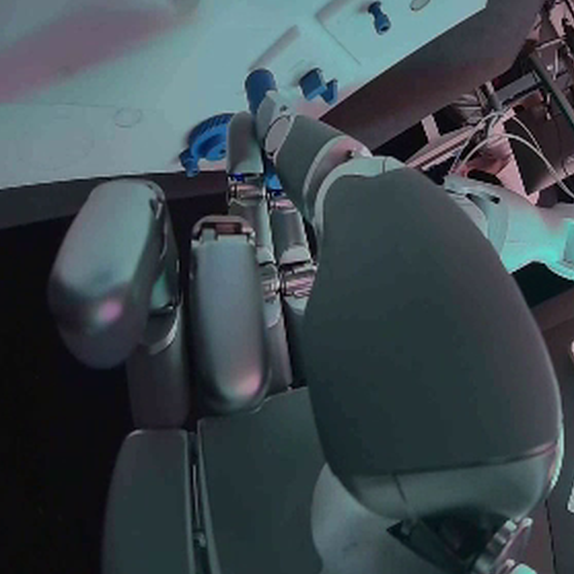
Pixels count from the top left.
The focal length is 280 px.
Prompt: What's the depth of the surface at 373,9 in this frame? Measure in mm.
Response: 162

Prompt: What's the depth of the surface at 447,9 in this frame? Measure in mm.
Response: 189

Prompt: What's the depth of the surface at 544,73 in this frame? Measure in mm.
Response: 369

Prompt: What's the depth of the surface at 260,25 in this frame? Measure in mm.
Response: 160

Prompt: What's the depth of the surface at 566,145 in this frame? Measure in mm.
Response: 841

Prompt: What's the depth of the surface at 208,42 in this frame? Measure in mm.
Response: 157

